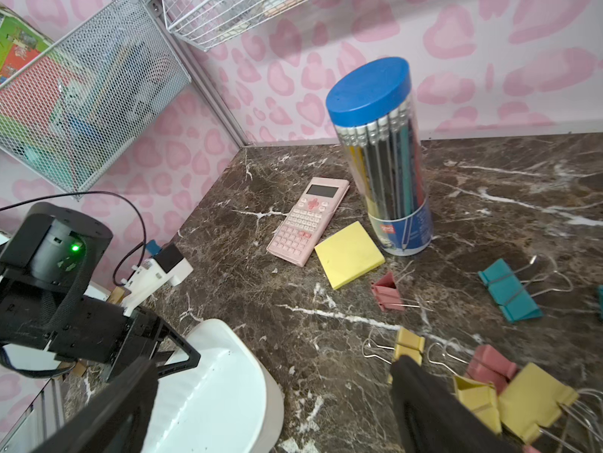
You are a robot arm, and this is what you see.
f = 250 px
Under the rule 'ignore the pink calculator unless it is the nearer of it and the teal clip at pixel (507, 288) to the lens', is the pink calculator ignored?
yes
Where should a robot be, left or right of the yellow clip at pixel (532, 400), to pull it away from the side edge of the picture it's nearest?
left
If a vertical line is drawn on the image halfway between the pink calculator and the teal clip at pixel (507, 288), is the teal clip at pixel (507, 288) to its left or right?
right
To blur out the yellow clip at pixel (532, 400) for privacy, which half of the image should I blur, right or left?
right
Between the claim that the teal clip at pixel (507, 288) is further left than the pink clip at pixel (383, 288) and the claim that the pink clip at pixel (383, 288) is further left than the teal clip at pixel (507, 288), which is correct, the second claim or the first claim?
the second claim
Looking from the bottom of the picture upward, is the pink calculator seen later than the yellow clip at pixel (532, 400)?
yes
